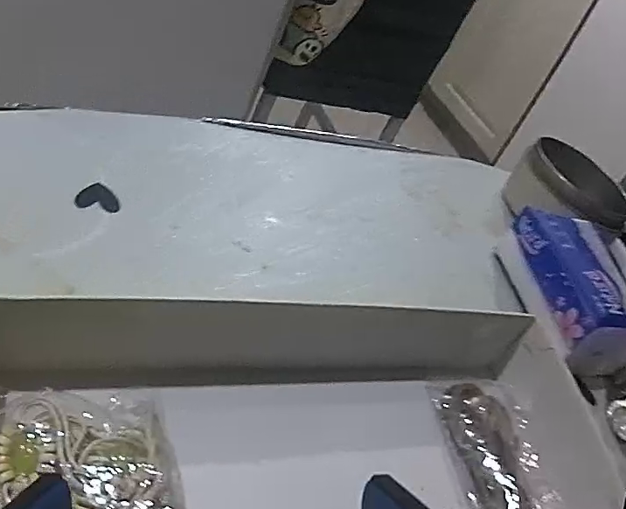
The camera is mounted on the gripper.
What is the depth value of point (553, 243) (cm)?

46.2 cm

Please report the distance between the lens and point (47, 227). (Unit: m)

0.354 m

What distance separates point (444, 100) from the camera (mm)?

2416 mm

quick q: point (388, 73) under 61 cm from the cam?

No

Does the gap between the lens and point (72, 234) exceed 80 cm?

No

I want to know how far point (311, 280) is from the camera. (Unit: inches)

16.1 in

